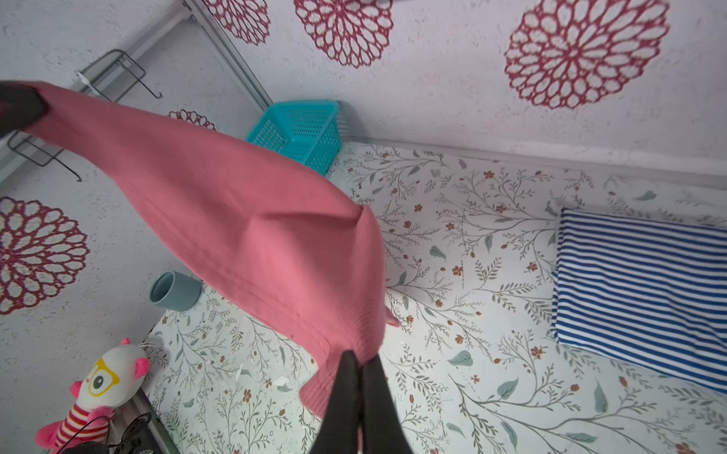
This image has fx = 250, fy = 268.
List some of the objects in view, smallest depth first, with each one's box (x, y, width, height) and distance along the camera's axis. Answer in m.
black wire rack: [7, 49, 155, 133]; 0.500 m
stuffed toy: [35, 338, 115, 116]; 0.501 m
gray cup: [150, 271, 52, 40]; 0.566 m
teal plastic basket: [247, 101, 94, 75]; 0.763 m

